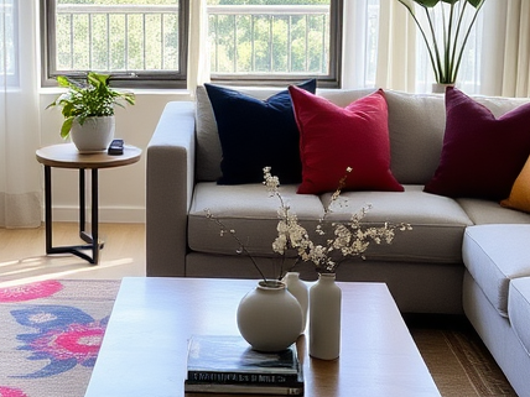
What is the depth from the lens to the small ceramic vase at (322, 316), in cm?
308.1
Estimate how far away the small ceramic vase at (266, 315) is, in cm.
298.4
